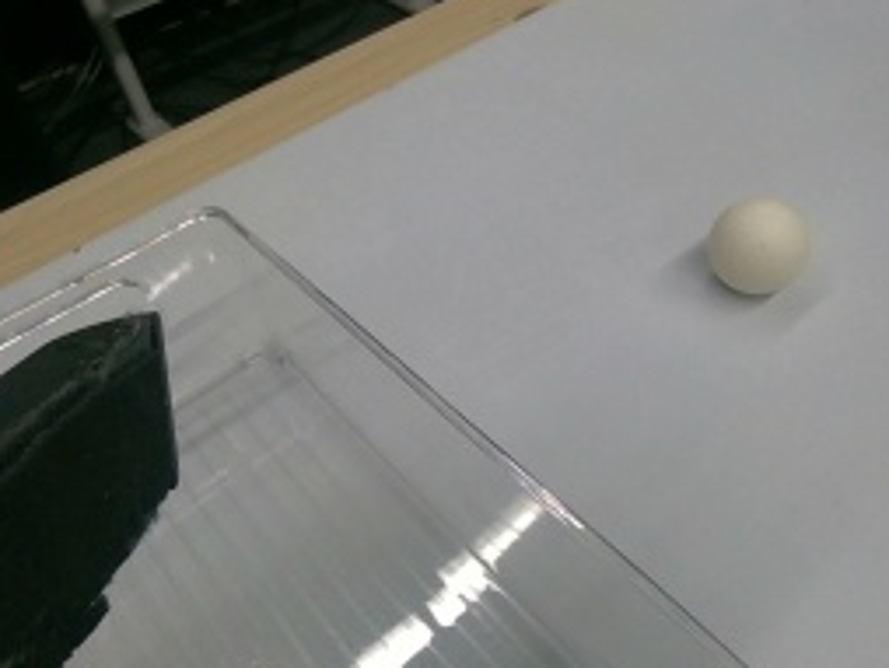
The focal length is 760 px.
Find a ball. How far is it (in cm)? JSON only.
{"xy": [757, 246], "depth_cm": 29.7}
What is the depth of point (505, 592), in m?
0.24
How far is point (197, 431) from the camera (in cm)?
29.7
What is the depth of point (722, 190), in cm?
37.1
